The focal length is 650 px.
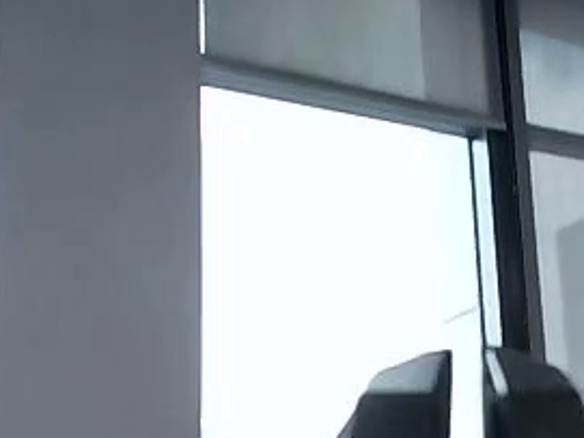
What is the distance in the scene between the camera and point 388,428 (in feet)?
0.23

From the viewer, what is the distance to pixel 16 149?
176.3cm

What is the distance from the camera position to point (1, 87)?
180.0 cm

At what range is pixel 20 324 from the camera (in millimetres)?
1645
